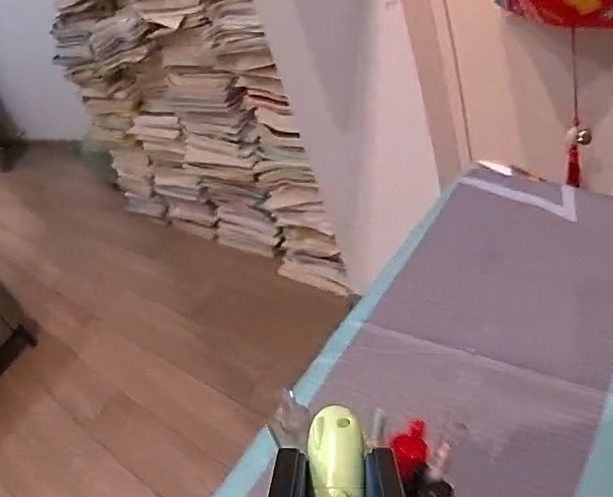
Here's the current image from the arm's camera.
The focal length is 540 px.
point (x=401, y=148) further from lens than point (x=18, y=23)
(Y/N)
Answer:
N
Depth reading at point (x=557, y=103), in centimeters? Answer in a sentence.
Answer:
The distance from the camera to point (x=557, y=103) is 57.5 cm.
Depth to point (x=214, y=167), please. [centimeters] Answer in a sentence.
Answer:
The distance between the lens and point (x=214, y=167) is 118.4 cm.
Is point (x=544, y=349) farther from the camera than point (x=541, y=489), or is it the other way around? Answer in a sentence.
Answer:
Ranking point (x=544, y=349) and point (x=541, y=489) by depth, the farther comes out as point (x=544, y=349).
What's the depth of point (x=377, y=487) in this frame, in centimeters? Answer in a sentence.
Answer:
In camera coordinates, point (x=377, y=487) has a depth of 10.0 cm.
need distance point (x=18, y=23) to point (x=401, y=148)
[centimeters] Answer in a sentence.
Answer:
The segment joining point (x=18, y=23) and point (x=401, y=148) has a length of 214.9 cm.
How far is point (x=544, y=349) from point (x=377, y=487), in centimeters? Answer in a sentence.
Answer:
The direct distance between point (x=544, y=349) and point (x=377, y=487) works out to 23.9 cm.
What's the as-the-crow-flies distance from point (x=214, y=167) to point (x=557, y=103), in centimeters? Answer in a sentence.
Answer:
distance from point (x=214, y=167) to point (x=557, y=103) is roughly 79.0 cm
